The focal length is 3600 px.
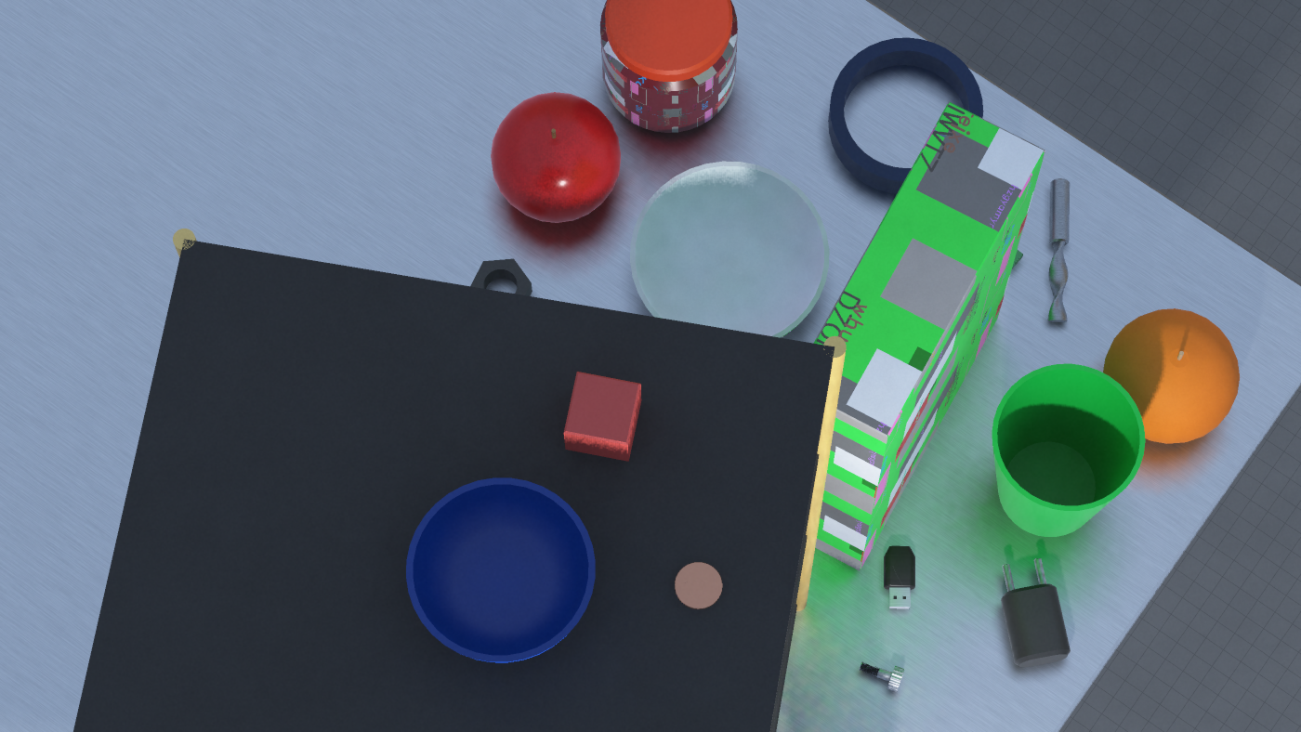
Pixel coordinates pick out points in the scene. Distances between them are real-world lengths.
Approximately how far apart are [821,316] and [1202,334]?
0.757ft

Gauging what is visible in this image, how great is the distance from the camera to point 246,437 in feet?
5.288

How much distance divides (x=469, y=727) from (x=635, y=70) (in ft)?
2.102

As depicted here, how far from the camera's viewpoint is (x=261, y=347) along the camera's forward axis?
1.624 m

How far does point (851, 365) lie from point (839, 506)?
0.180 m

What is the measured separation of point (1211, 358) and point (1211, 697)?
0.784 m

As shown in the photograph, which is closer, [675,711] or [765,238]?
[675,711]

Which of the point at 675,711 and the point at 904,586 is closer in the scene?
the point at 675,711

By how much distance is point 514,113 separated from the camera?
2.140 m

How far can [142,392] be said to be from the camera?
215.3 centimetres

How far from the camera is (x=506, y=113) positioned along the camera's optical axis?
2.203 meters

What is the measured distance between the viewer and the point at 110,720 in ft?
5.168

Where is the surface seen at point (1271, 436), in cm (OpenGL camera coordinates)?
(49.6, -5.6, -287.2)

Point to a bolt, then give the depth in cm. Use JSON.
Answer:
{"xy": [886, 674], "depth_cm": 209.0}

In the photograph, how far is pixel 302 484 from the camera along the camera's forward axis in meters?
1.605

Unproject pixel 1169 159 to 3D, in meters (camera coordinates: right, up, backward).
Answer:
(0.424, 0.169, -2.941)

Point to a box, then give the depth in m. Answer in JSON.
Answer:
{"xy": [920, 317], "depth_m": 1.855}

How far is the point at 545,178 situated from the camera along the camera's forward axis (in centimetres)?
212.1
